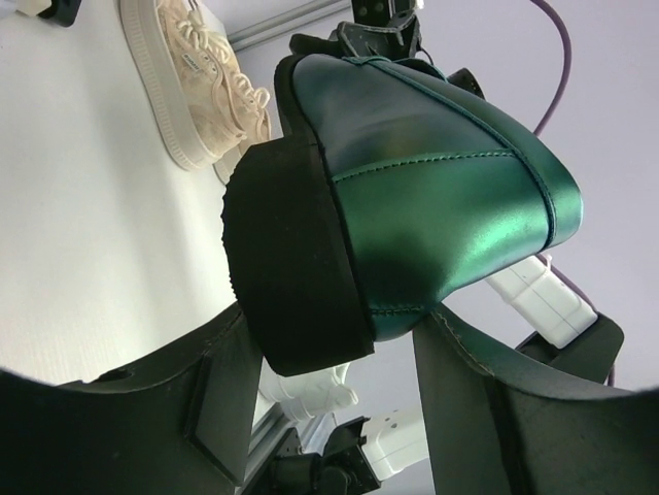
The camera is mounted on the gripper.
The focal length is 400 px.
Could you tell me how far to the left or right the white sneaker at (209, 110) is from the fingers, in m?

left by 0.159 m

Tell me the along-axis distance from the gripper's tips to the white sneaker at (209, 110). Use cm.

36.3 cm

